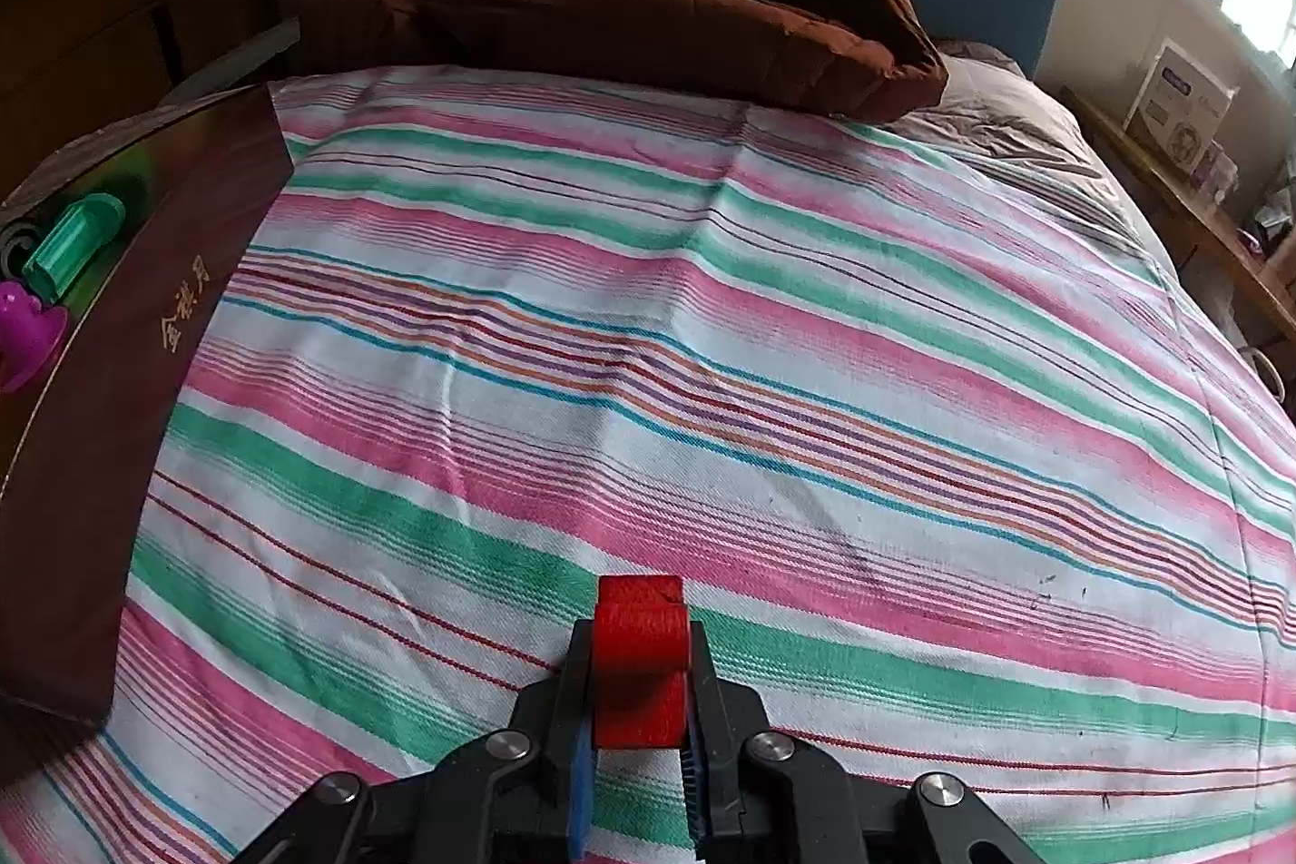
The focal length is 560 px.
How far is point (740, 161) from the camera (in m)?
0.232
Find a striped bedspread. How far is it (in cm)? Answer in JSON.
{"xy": [967, 493], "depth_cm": 15.7}
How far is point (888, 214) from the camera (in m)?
0.227
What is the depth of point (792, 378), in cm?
17.1
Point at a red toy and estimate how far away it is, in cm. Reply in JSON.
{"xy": [640, 620], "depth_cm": 9.3}
